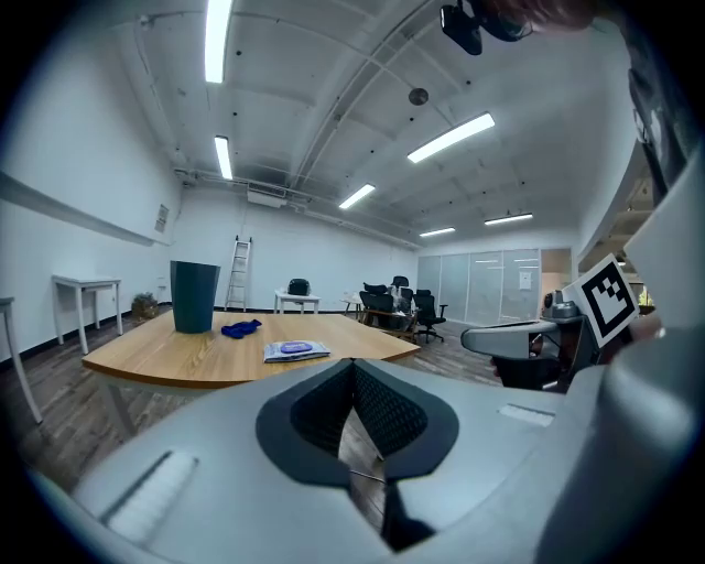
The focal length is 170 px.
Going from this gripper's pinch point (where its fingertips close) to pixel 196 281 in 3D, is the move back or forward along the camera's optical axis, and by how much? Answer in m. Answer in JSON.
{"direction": "forward", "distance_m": 0.394}

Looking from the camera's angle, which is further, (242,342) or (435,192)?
(435,192)

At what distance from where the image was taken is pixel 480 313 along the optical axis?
4289 millimetres

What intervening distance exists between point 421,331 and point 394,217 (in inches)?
164.50

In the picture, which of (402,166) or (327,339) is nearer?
(327,339)

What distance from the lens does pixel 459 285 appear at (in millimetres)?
5011

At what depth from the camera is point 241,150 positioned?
2.454 meters

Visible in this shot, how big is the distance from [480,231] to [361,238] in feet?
13.497

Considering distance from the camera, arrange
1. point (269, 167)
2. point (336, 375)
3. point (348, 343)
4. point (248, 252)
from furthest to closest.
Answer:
point (248, 252), point (269, 167), point (348, 343), point (336, 375)

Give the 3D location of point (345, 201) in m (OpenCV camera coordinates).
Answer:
(-0.142, -1.733, 3.575)

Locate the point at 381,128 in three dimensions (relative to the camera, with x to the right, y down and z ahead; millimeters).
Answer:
(509, -2521, 2223)

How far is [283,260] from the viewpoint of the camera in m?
4.229

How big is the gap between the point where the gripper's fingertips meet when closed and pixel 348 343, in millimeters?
637

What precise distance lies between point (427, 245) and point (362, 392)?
7.164 m

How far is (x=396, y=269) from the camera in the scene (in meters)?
6.147

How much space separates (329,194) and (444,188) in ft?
10.545

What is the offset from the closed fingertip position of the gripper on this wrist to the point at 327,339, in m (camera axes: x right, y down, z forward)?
(-0.116, 0.232, 0.609)

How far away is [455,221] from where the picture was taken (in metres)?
5.357

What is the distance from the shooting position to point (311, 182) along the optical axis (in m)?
3.970

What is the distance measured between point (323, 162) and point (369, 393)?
4.133m

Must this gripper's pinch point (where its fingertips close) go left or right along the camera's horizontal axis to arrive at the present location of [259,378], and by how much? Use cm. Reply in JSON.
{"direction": "left", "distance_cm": 24.5}

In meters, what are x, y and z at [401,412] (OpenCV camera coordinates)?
(0.023, 0.062, 0.061)

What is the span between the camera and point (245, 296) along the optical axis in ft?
11.895

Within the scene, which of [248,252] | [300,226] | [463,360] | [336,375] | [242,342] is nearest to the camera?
[336,375]

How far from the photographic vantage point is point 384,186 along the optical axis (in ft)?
13.384

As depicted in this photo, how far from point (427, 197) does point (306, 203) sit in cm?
343.5
